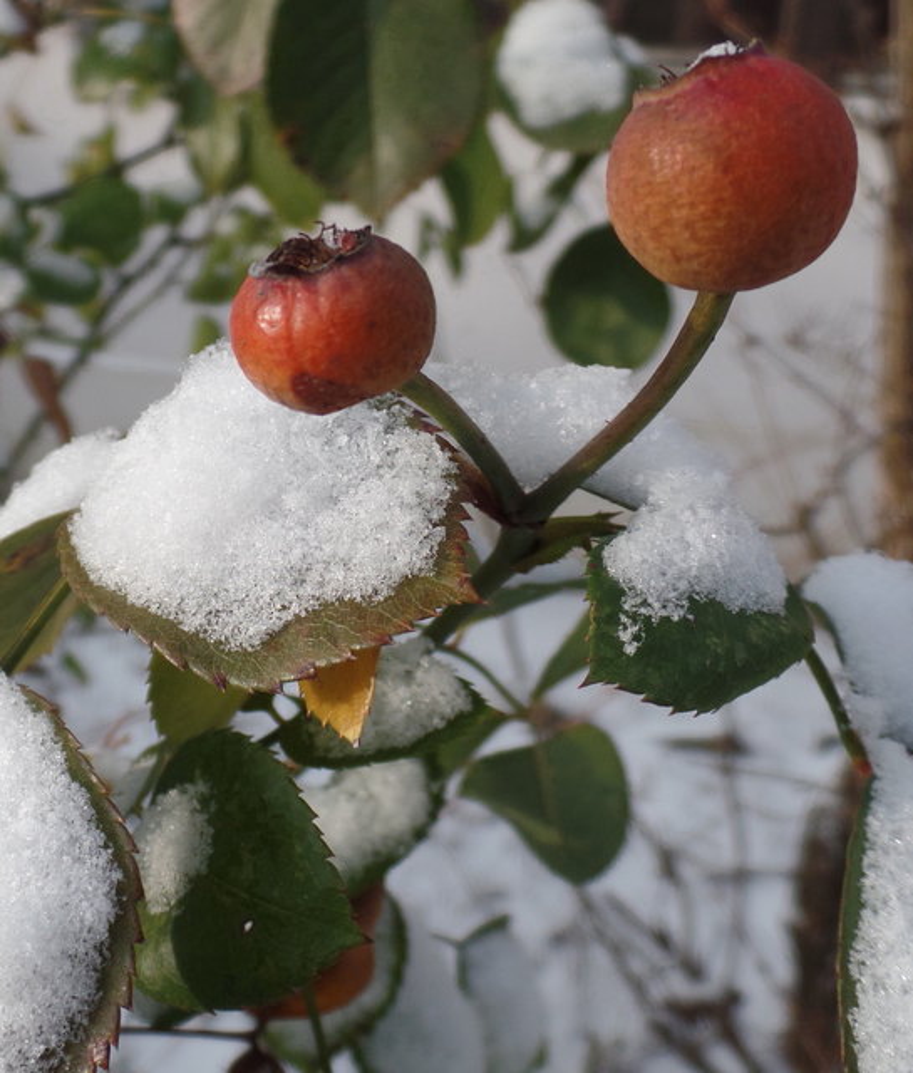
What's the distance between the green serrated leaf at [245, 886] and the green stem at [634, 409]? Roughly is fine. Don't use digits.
fifty-one millimetres
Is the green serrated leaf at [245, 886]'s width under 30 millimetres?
yes
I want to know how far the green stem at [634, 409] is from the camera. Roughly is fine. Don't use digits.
one hundred twenty-nine millimetres
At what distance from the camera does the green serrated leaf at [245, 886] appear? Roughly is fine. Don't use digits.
one hundred forty-two millimetres
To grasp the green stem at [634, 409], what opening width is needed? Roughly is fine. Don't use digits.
two millimetres
